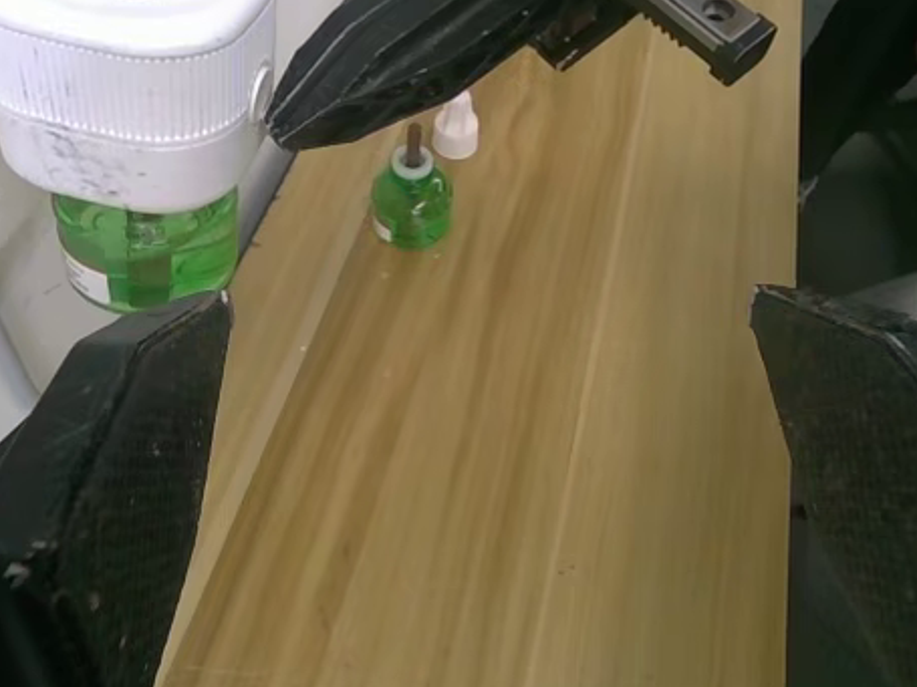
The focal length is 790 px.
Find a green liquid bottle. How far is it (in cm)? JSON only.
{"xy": [132, 258], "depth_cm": 17.2}
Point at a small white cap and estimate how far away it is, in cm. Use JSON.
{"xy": [454, 125], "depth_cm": 43.5}
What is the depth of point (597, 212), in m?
0.441
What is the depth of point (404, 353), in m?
0.390
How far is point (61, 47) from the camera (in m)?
0.137
